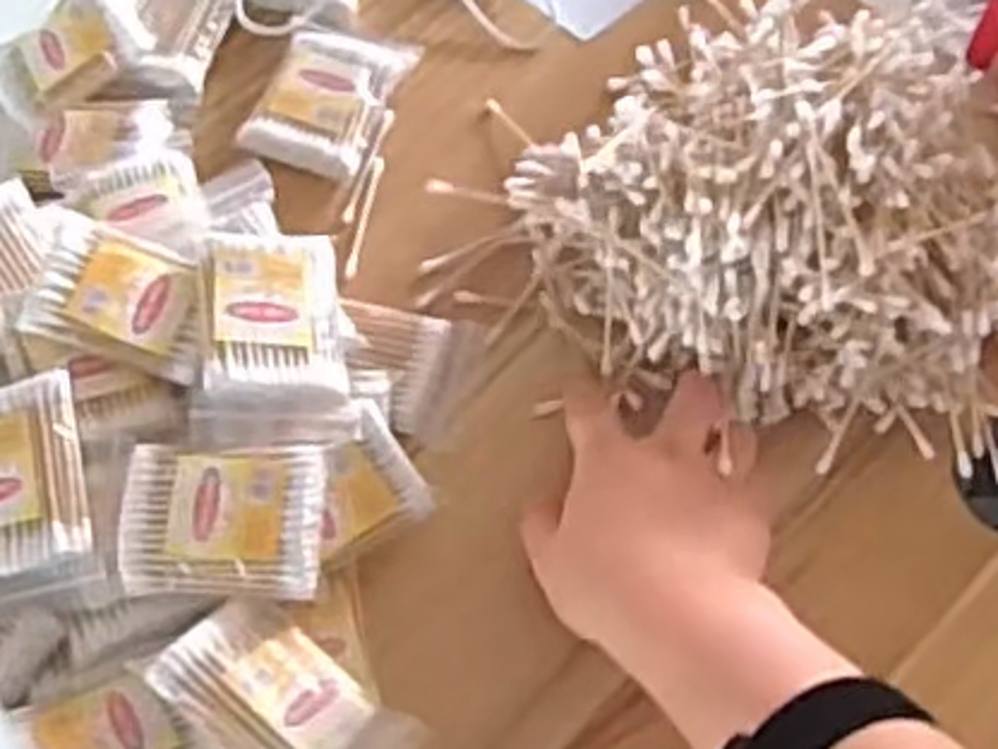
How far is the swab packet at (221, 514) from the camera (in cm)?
53.5
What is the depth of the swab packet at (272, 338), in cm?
57.4
